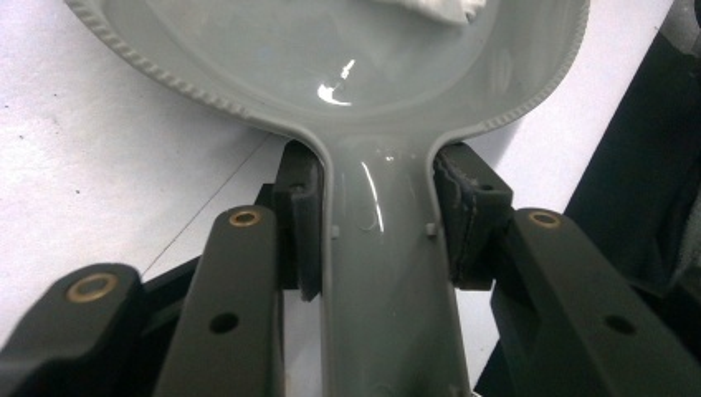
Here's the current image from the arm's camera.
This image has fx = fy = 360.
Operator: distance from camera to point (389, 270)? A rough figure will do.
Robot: 9 cm.
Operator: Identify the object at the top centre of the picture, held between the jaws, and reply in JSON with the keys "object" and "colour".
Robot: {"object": "pan-shaped item with a handle", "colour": "grey"}
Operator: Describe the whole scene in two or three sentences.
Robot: A black two-jawed gripper is closed around the handle of a glossy grey, pan-shaped object with a ridged rim. Part of something white and crumpled lies in its bowl. The surface below is whitish with a thin dark line across it, and there is dark material along the right side.
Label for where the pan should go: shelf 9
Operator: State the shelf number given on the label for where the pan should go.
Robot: Shelf 9
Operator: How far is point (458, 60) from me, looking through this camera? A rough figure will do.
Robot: 13 cm.
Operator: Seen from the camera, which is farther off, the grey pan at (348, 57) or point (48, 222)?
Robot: The grey pan at (348, 57).
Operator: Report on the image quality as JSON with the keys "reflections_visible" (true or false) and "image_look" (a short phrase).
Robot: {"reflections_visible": true, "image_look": "slightly soft and grainy"}
